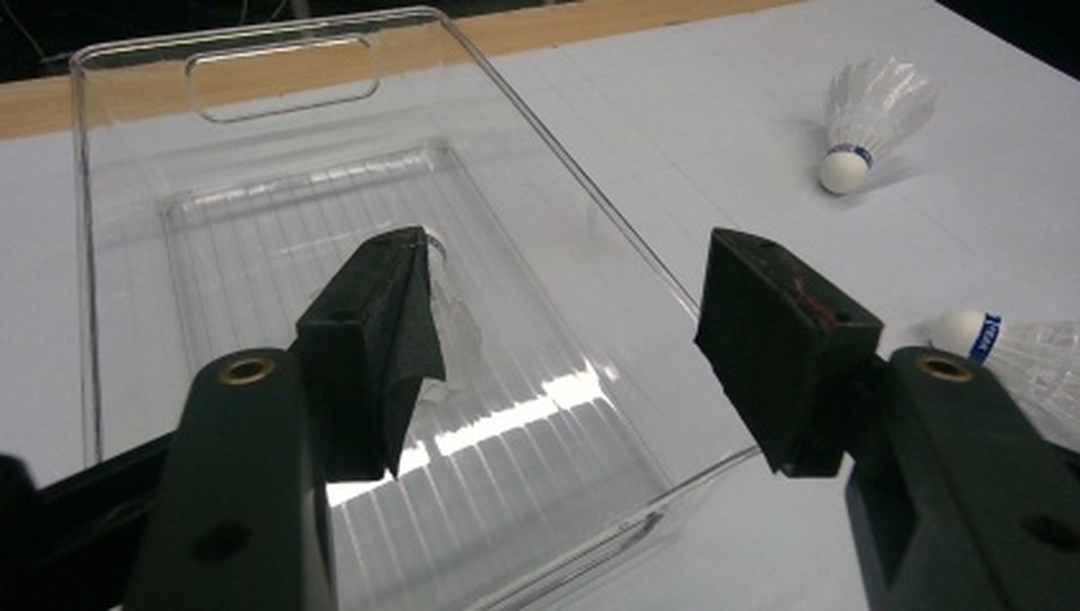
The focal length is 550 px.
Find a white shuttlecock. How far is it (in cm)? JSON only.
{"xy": [880, 95], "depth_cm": 32.9}
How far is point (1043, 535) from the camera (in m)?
0.05
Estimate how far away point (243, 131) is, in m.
0.32
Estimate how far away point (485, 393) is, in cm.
22.9
